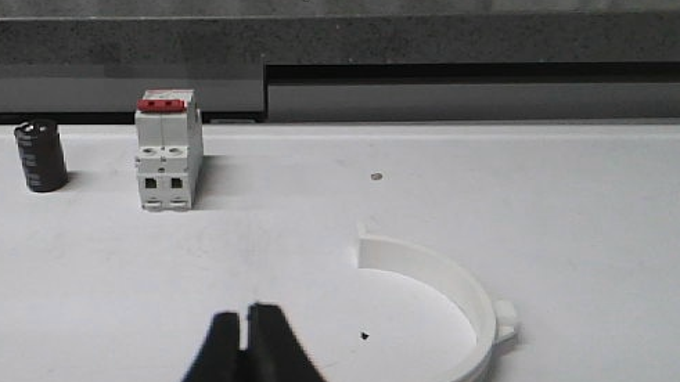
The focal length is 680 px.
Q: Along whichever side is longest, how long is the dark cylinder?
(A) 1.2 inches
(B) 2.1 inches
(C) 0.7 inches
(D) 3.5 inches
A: (B) 2.1 inches
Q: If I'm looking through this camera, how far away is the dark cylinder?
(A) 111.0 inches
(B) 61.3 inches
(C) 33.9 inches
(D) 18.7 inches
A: (D) 18.7 inches
